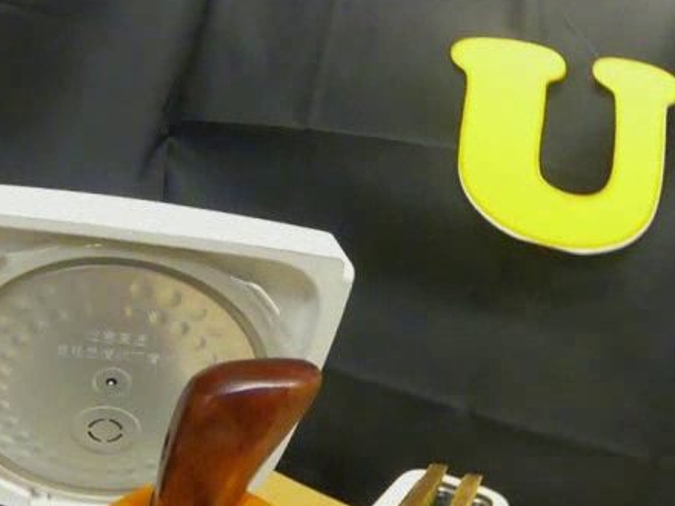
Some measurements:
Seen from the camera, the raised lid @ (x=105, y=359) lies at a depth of 22.8 centimetres.
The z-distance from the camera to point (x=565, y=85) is 63.4 centimetres.
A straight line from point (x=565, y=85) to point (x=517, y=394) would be 48.9 centimetres long.
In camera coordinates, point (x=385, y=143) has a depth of 72.2 centimetres.
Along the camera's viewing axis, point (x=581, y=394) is 60.4 centimetres out.
